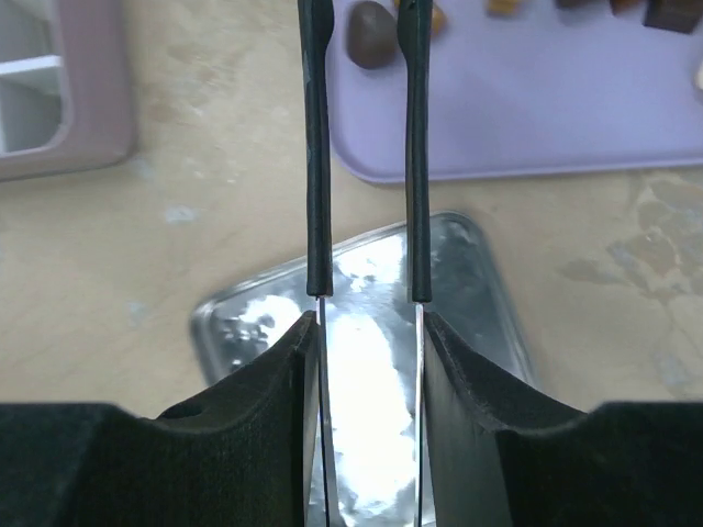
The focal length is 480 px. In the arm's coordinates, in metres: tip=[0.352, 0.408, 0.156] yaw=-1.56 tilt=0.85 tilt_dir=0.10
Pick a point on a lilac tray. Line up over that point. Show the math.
Lilac tray: pixel (564, 93)
Going straight down, the gripper lands at: (397, 286)
Gap right in the image ≈ 0.093 m
Gap up in the image ≈ 0.109 m
Image right, in the arm's axes = (cos(yaw), sin(yaw)) = (cos(-1.56), sin(-1.56)) = (0.011, -1.000)
Image up, in the arm's axes = (-sin(yaw), cos(yaw)) = (1.000, 0.011)
Move = gap right * image right + gap up * image up = 0.093 * (0.011, -1.000) + 0.109 * (1.000, 0.011) = (0.110, -0.092) m
Target = tip + move = (0.352, 0.408) + (0.110, -0.092) = (0.462, 0.316) m
Length of the move = sqrt(0.110^2 + (-0.092)^2) = 0.143 m
Lined up already (within 0.02 m)? 0.143 >= 0.02, so no
